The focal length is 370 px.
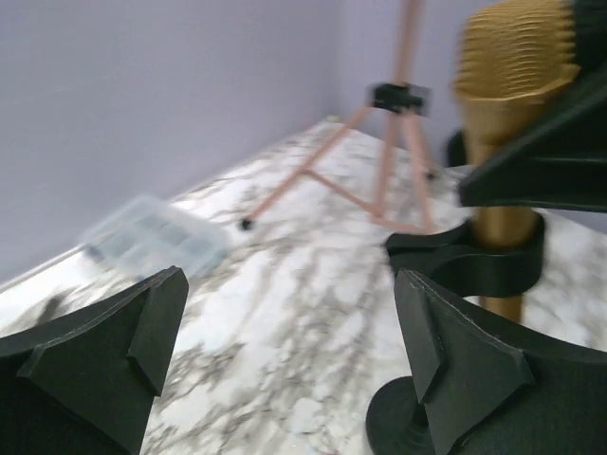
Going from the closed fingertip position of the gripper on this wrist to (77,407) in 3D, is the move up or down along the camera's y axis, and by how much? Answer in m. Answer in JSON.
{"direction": "down", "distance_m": 0.020}

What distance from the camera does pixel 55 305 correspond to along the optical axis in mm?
517

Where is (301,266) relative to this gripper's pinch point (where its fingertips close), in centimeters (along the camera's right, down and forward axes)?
(-0.2, 3.5, 43.0)

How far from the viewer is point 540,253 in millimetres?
212

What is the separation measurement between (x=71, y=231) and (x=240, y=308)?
1.052 ft

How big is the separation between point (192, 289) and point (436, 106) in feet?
1.945

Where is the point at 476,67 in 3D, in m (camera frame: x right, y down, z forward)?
(0.074, -0.072, 0.161)

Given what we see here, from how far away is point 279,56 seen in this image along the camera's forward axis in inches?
29.33

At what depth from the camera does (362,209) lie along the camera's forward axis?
0.682 m

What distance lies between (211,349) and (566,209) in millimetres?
423

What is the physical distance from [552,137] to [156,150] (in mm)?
621

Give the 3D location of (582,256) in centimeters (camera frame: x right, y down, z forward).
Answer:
(44.7, 3.9, 59.5)

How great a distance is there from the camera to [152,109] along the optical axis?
60.6 cm

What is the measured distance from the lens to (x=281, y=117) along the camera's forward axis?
828 millimetres

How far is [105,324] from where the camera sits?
0.303 ft

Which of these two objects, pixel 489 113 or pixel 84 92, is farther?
pixel 84 92

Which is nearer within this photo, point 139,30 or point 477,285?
point 477,285

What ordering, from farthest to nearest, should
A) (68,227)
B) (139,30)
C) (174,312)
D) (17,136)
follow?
(68,227) > (139,30) > (17,136) > (174,312)

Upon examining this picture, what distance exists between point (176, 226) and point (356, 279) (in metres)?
0.299

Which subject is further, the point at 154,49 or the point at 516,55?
the point at 154,49

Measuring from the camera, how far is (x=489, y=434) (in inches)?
3.09

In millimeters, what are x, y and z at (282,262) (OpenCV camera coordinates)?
(-39, 47, 588)

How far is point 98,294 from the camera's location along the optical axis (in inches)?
21.29

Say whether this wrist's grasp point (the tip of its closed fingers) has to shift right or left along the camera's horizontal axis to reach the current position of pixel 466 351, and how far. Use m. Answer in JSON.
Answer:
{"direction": "right", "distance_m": 0.045}

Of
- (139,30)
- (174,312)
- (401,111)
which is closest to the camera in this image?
(174,312)

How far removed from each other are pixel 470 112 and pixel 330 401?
0.364 meters

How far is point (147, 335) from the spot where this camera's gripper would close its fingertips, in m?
0.056
